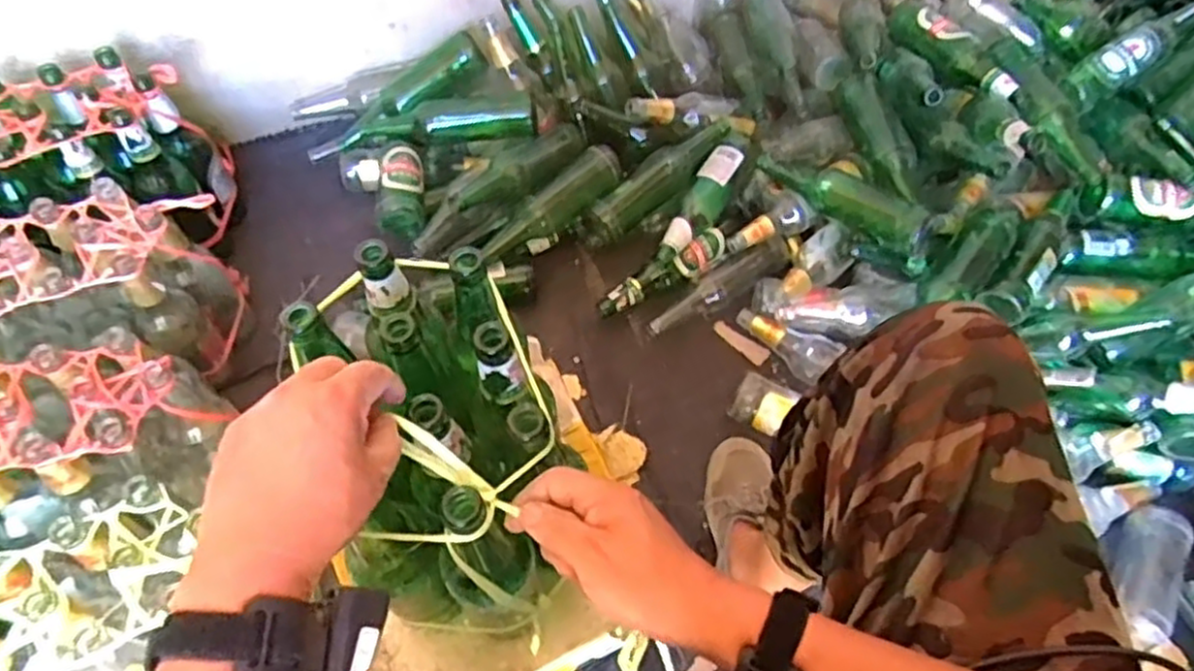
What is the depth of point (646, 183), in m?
1.10
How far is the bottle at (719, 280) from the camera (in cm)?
113.5
